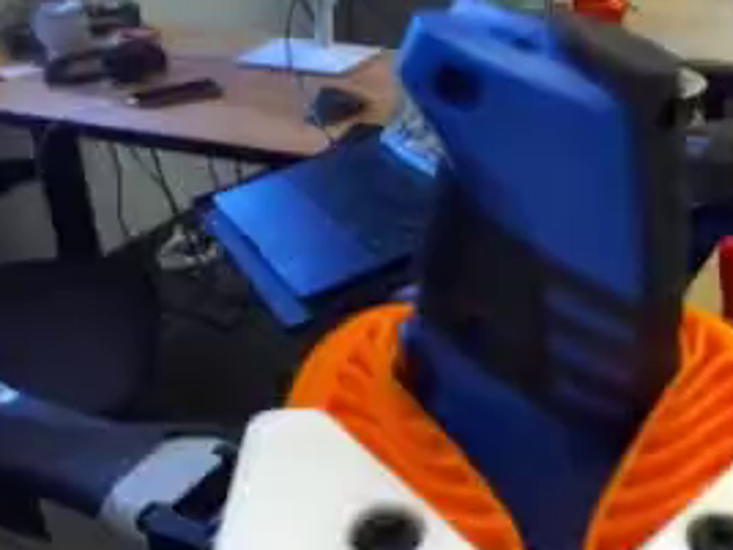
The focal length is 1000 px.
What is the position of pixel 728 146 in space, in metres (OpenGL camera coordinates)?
(1.178, 0.421, -3.123)

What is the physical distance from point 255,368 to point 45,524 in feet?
8.04

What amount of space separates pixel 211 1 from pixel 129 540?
3250 mm

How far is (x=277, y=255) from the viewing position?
118.6 cm

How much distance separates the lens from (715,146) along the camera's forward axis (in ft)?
10.25

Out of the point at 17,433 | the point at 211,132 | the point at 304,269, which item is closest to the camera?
the point at 17,433

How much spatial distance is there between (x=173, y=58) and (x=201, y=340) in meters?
0.98

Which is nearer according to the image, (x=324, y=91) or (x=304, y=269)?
(x=304, y=269)

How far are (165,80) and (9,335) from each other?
62.6 cm

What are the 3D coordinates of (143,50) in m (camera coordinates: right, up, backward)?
(-0.484, 0.498, -2.304)

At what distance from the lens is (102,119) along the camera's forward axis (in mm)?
2034

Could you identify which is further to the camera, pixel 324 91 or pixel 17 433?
pixel 324 91

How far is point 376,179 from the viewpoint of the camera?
133.3 centimetres

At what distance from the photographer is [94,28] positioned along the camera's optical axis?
2.58 metres

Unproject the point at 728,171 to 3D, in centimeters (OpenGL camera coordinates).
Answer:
(113.7, 32.8, -301.6)

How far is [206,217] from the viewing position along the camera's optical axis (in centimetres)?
131.7

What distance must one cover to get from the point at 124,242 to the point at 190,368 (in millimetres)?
736

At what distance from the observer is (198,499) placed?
449 millimetres

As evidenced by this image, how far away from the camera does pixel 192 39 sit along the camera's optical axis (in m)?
2.56

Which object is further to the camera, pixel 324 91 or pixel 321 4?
pixel 321 4

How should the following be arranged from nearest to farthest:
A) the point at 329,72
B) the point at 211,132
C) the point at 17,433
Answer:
the point at 17,433 → the point at 211,132 → the point at 329,72

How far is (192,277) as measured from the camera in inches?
136.63

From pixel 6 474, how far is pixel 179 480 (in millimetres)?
84
